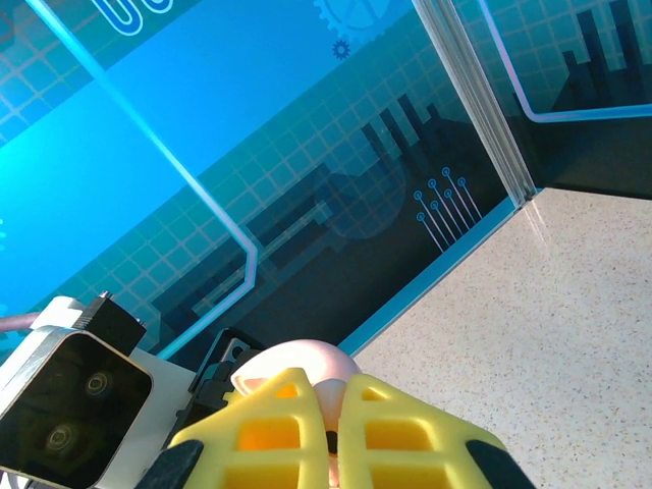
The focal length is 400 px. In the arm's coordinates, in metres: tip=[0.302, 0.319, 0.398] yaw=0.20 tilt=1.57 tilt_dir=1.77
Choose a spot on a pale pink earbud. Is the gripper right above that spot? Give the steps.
Pale pink earbud: at (333, 406)
Spot straight below the gripper: (333, 396)
Offset right in the picture ≈ 0.007 m
Offset up in the picture ≈ -0.015 m
Picture right, in the arm's axes = (cos(yaw), sin(yaw)) = (cos(0.20), sin(0.20)) = (0.980, 0.199)
Picture up, in the arm's axes = (-sin(yaw), cos(yaw)) = (-0.199, 0.980)
Move = offset right · picture right + offset up · picture up = 0.007 · (0.980, 0.199) + (-0.015) · (-0.199, 0.980) = (0.010, -0.013) m
Goal = tip + move = (0.302, 0.319) + (0.010, -0.013) = (0.312, 0.306) m
Length of the move = √(0.010² + (-0.013)²) = 0.016 m
Lined up (within 0.02 m)? 0.016 < 0.02, so yes
